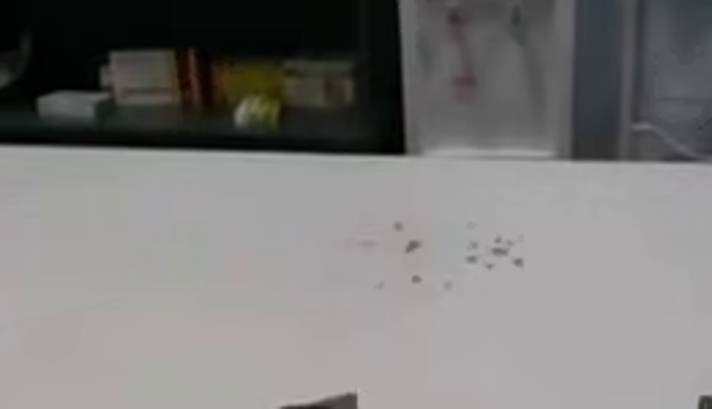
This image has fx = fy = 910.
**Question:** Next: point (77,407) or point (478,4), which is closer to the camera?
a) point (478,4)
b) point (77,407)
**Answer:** b

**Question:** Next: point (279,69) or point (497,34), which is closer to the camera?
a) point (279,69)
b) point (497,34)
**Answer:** b

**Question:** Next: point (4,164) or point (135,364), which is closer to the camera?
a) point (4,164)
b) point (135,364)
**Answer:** b

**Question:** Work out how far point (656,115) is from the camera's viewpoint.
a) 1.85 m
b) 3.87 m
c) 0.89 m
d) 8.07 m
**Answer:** a

